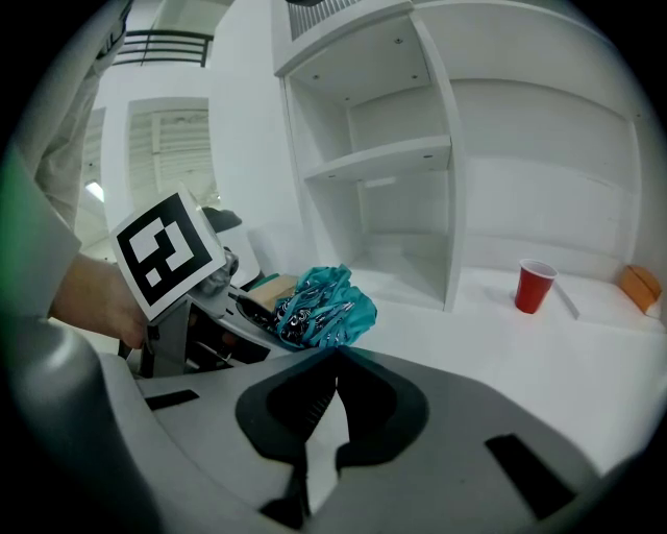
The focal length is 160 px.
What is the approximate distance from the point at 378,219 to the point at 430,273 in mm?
236

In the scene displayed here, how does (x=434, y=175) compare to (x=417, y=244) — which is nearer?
(x=434, y=175)

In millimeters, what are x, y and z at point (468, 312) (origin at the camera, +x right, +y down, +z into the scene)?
(229, 79, 220)

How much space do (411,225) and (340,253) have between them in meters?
0.227

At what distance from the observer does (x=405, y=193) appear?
0.404 m

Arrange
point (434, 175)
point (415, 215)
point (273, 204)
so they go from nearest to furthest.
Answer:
point (434, 175) < point (415, 215) < point (273, 204)

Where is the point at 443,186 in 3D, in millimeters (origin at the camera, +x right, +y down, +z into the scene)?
(281, -212, 339)

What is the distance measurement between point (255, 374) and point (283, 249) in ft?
2.880

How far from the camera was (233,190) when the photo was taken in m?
1.035

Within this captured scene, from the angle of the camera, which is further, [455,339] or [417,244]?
[417,244]

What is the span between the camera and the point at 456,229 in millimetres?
180

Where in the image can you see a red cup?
(534, 287)

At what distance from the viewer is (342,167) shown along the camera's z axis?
24.2cm

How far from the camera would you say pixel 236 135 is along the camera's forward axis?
789 mm

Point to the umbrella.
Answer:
(323, 309)

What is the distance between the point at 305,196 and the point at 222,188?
1.420 metres

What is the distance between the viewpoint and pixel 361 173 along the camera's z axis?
31.7 centimetres

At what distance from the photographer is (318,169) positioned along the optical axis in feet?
0.857

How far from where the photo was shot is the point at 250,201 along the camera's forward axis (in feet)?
3.065
